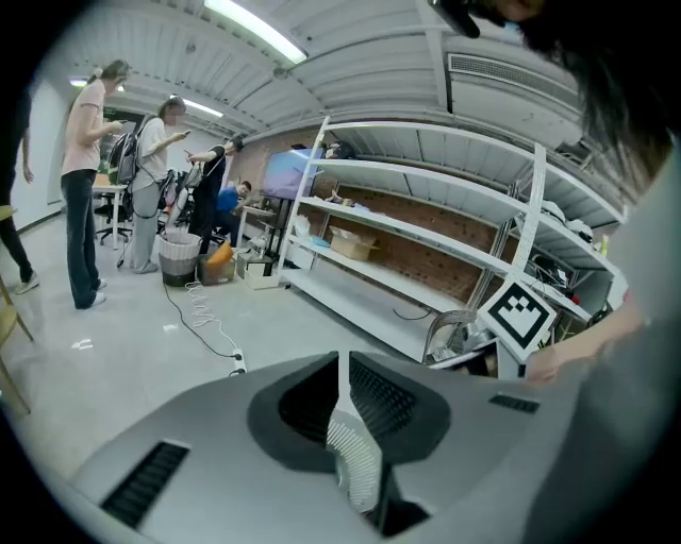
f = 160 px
In camera coordinates, point (341, 270) has a depth of 2.13 m.
The vector from point (341, 270) to point (247, 214) has a length of 2.82 m.
Along the optical axis, point (251, 141) is offset behind point (226, 273) by 1.86 m.
Point (247, 214) has a depth from the camera of 3.30 m.
Between point (339, 131) and point (291, 262), the one lying at greater depth is point (291, 262).
From the look of it, point (424, 326) is 1.59 m from the camera.
